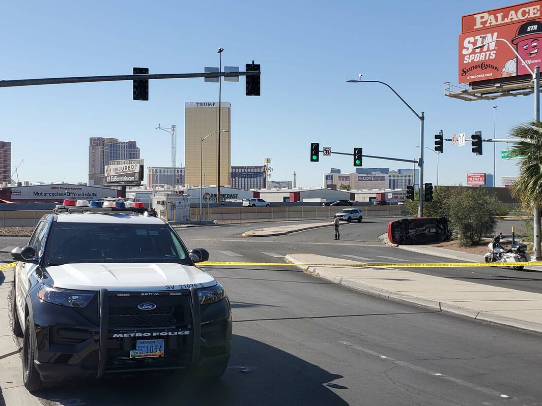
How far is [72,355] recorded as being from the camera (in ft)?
17.1

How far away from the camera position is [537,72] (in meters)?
23.7

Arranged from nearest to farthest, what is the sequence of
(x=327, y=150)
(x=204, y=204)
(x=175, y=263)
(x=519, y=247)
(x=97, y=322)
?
(x=97, y=322)
(x=175, y=263)
(x=519, y=247)
(x=327, y=150)
(x=204, y=204)

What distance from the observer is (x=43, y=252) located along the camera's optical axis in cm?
666

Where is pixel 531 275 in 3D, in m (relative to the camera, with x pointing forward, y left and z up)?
(18.96, -8.61, -2.40)

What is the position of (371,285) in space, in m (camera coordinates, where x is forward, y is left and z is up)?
(14.27, -2.51, -2.07)

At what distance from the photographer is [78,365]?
523 centimetres

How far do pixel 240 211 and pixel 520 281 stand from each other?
48.6 meters

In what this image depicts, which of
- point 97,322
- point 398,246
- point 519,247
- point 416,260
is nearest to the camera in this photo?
point 97,322

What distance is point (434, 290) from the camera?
13.4m

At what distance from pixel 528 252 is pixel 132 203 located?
2075 cm

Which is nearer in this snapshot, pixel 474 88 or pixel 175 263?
pixel 175 263

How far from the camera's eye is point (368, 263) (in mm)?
20725

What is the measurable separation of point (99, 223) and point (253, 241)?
26.9 m

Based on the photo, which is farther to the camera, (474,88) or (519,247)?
(474,88)

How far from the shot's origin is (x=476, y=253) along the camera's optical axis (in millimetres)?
27610

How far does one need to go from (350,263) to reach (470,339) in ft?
38.8

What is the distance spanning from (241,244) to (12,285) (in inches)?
737

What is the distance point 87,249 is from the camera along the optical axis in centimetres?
692

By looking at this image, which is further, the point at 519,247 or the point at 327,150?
the point at 327,150

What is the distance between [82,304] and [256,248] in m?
24.0

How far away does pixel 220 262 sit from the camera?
19.2 metres

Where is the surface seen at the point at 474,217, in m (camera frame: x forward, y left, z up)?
(30.20, -10.73, -0.75)
